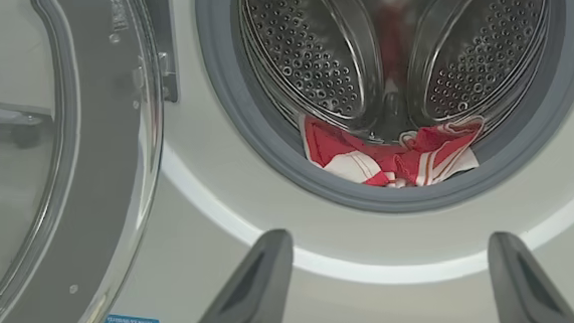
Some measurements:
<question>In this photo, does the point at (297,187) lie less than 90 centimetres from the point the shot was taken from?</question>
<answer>yep</answer>
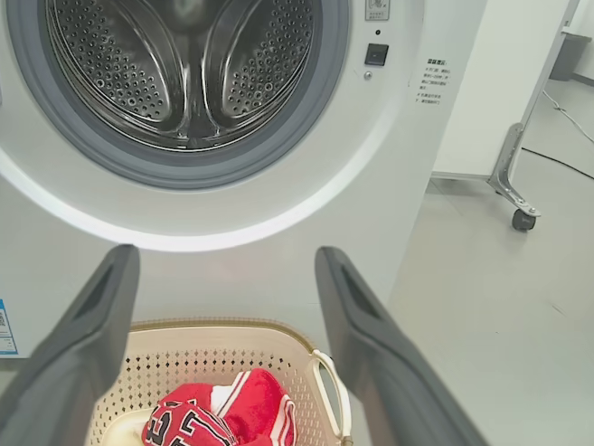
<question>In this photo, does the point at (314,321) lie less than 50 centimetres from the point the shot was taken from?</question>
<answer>nope</answer>
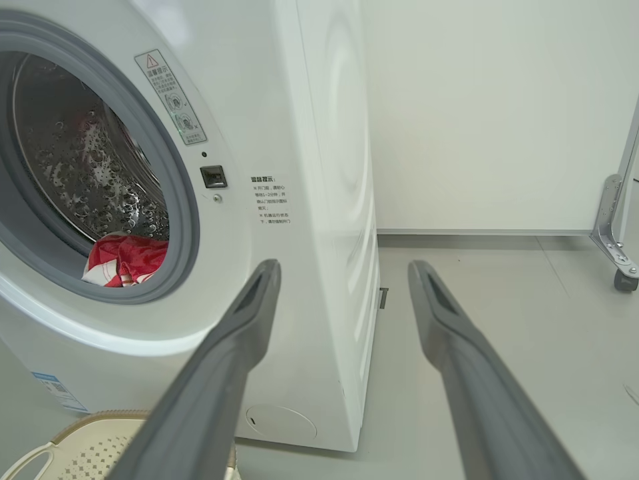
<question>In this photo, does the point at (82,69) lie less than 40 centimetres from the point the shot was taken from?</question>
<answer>yep</answer>
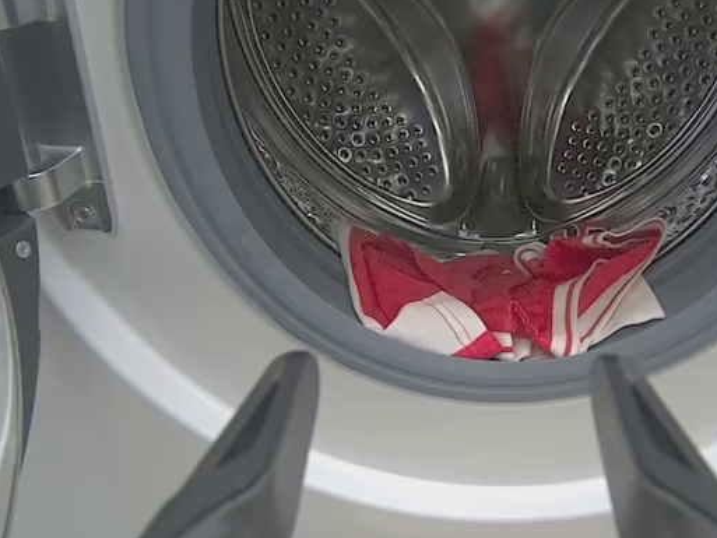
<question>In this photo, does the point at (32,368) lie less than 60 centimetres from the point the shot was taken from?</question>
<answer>yep</answer>
